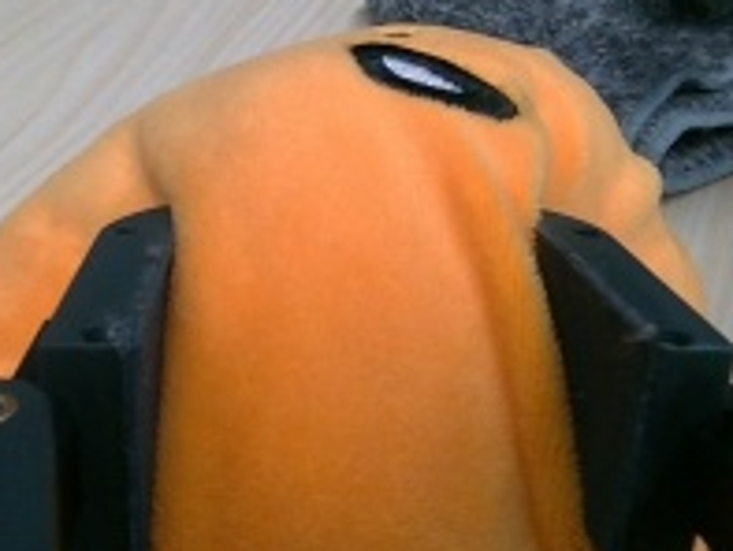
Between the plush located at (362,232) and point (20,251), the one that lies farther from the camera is point (20,251).
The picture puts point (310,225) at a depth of 0.089 metres.
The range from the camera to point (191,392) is 0.084 metres.
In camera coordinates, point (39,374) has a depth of 0.070 metres.
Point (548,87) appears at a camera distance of 0.128 metres.
